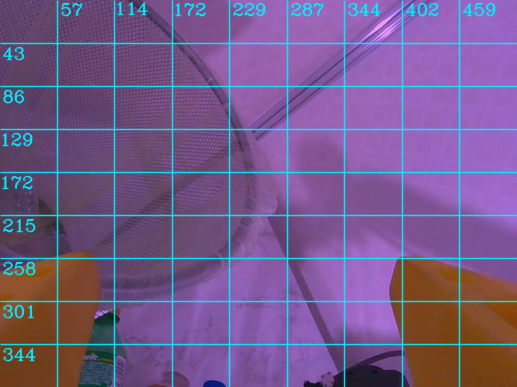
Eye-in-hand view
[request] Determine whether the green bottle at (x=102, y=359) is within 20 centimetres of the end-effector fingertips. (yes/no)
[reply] no
